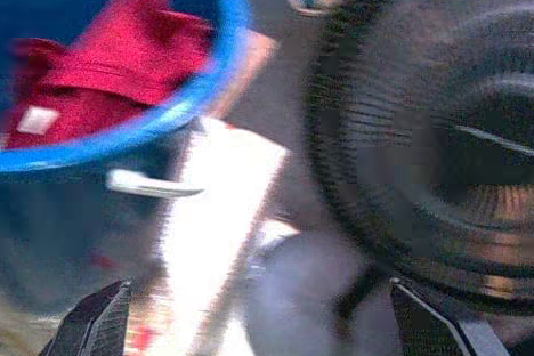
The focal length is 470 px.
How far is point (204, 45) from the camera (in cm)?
36.2
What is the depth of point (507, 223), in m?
0.406
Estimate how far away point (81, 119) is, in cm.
34.8
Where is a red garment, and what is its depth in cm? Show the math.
Position in the image: (138, 50)
Endpoints: (9, 113), (197, 17)
Apparent size = √((197 - 9)² + (113 - 17)²) = 211 px
Actual size ≈ 17.5 cm
Depth = focal length · actual size / apparent size = 470 · 17.5 / 211 = 39.0 cm
